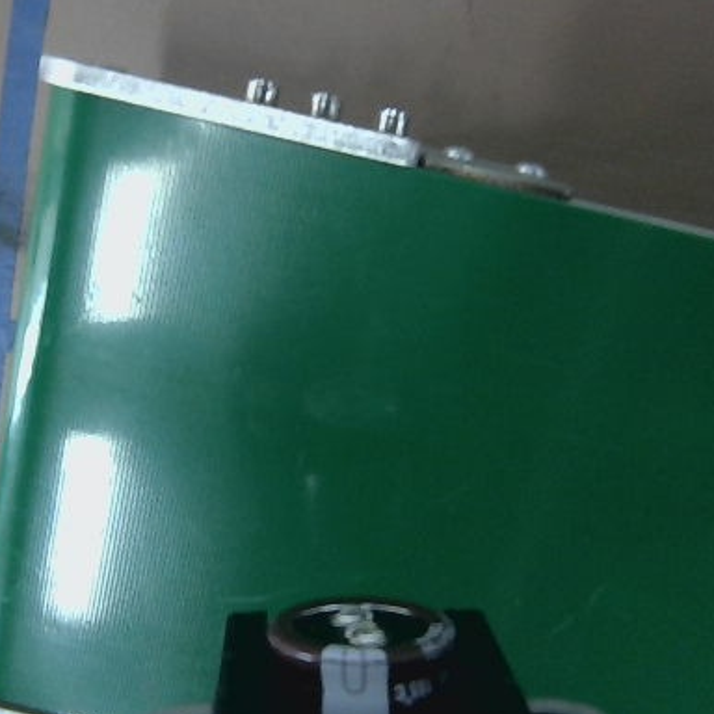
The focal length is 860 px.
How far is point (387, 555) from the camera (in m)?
0.202
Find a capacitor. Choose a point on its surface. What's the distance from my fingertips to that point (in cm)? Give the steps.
Where the fingertips would meet: pixel (352, 665), depth ≈ 16.0 cm
Capacitor: pixel (361, 664), depth ≈ 12.5 cm
Forward = object depth − fingertip depth = 12.5 − 16.0 = -3.5 cm
Right of the fingertips ≈ -0.1 cm
Down from the fingertips ≈ -1.3 cm
Distance = √(forward² + right² + down²) = √((-3.5)² + (-0.1)² + (-1.3)²) = 3.7 cm
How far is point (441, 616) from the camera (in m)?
0.144
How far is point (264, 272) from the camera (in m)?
0.187
